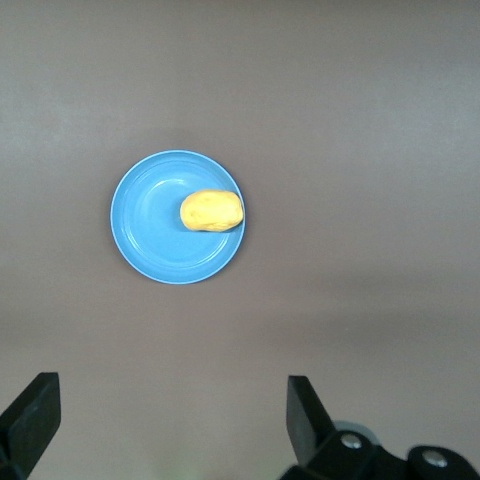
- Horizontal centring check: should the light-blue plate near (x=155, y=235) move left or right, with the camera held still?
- right
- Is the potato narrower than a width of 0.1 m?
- yes
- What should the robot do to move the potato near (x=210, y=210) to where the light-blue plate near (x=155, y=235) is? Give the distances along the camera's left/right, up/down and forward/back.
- left by 0.083 m, down by 0.035 m, forward by 0.045 m
